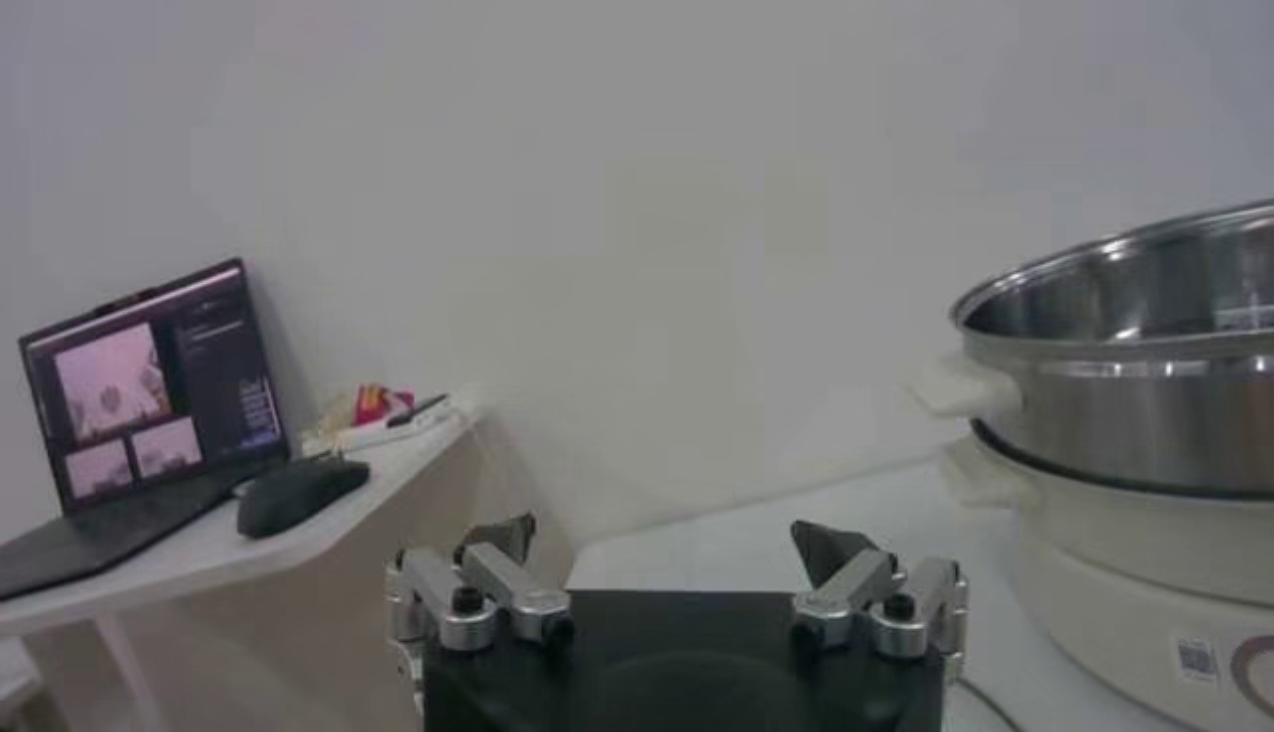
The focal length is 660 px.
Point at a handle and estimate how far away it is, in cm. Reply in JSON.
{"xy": [958, 386], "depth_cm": 37.9}
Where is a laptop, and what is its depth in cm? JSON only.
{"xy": [148, 372], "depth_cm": 80.8}
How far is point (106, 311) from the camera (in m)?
0.82
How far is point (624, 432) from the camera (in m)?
0.77
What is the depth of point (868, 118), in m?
0.66
